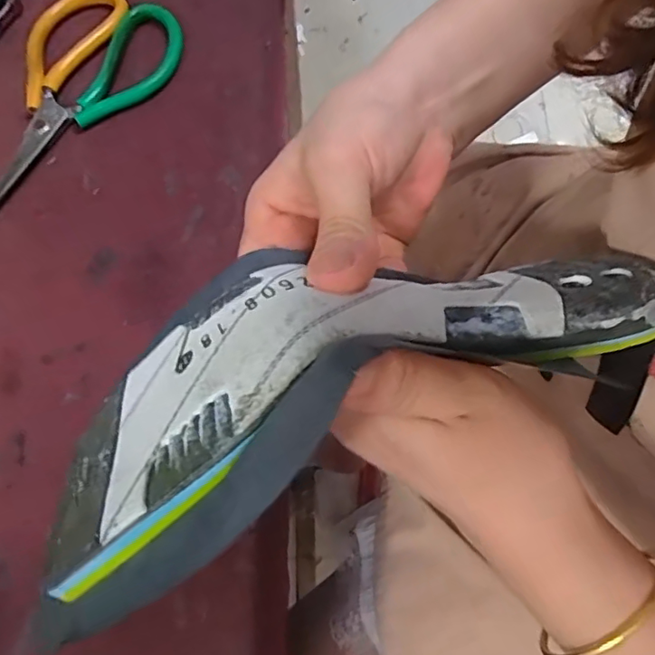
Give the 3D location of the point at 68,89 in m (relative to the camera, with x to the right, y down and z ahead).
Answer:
(-0.179, -0.164, 0.385)

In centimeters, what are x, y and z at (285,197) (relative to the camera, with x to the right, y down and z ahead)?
(-1.7, -5.2, 22.0)

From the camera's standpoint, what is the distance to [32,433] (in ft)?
1.029

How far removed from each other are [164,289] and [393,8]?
121.0 centimetres

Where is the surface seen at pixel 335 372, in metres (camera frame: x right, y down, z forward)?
(0.002, 0.012, 0.144)

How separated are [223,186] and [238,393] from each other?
245 mm

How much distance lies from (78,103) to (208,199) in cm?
11.4

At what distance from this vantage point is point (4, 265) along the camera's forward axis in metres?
0.348

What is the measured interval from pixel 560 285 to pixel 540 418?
0.189 feet

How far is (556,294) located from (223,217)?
226 millimetres

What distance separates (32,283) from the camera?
0.345 meters

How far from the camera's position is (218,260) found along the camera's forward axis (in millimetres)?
352

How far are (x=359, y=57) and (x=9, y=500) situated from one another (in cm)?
126.9

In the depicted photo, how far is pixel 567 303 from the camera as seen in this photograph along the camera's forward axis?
195 millimetres

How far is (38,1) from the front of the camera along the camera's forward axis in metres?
0.419

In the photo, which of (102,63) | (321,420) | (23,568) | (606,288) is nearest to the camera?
(321,420)

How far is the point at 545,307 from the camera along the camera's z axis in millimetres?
194

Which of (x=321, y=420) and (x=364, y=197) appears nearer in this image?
(x=321, y=420)

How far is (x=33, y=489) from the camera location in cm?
30.2

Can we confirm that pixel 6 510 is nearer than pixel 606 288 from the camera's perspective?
No

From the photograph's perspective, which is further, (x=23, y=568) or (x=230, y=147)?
(x=230, y=147)

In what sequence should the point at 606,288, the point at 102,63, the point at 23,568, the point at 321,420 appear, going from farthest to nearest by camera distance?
the point at 102,63, the point at 23,568, the point at 606,288, the point at 321,420

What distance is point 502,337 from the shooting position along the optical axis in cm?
18.5
